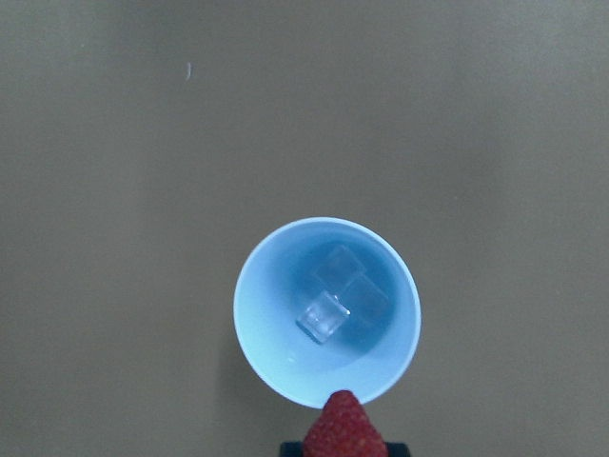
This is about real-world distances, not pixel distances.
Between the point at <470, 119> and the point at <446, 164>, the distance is 2.9 centimeters.
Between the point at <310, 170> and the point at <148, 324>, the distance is 14.2 centimeters.
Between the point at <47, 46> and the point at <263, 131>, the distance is 16.9 centimeters.
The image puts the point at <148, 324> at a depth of 28.2 centimeters.
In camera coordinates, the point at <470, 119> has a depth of 25.1 centimeters.
